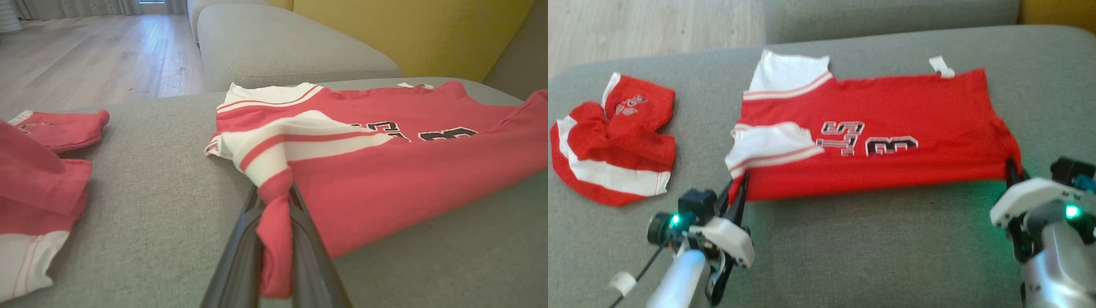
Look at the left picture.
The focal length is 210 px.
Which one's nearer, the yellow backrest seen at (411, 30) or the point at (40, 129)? The point at (40, 129).
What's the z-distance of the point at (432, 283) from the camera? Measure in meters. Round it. Estimated at 0.13 meters.
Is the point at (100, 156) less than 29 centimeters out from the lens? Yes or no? Yes
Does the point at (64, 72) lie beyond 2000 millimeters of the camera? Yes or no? No
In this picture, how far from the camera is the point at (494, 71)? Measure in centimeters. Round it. 67 centimeters.
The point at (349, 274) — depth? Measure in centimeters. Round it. Somewhere near 13 centimeters.
